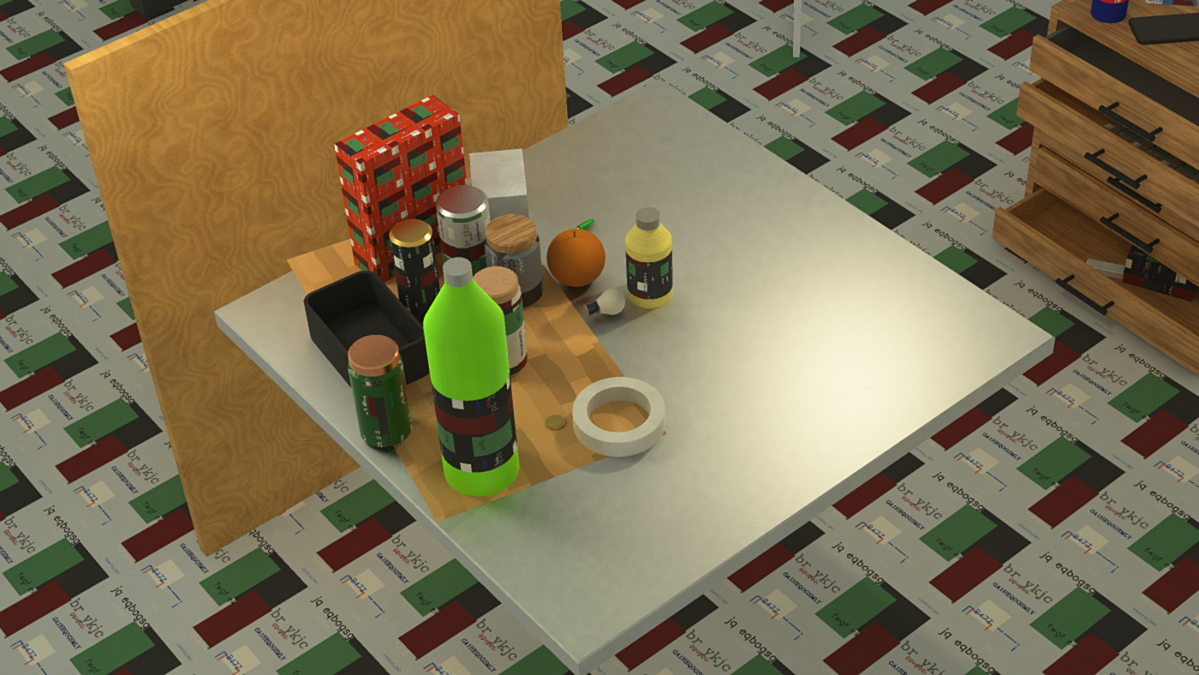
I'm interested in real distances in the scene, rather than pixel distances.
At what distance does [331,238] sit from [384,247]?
17.76 inches

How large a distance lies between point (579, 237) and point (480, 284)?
8.15 inches

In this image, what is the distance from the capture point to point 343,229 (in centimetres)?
286.9

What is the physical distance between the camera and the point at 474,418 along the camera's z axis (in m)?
2.098

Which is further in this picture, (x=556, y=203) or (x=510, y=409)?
(x=556, y=203)

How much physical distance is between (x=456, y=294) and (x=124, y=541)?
129.5cm

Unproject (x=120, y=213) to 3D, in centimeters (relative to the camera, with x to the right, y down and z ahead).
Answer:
(-65.1, -16.8, 257.8)

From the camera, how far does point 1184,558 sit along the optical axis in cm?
296.6

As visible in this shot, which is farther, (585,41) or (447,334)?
(585,41)

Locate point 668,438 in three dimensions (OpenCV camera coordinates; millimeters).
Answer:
(81, 119, 2240)

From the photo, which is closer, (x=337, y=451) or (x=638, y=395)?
(x=638, y=395)

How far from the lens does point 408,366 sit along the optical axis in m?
2.307

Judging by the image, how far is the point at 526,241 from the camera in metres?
2.347

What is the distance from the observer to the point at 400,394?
7.220 ft

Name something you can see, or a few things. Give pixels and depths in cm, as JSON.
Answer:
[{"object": "bottle", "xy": [649, 260], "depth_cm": 235.4}]

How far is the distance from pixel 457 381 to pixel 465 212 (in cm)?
37.3

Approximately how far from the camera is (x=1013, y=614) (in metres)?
2.899

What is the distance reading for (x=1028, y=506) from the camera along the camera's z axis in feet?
10.031
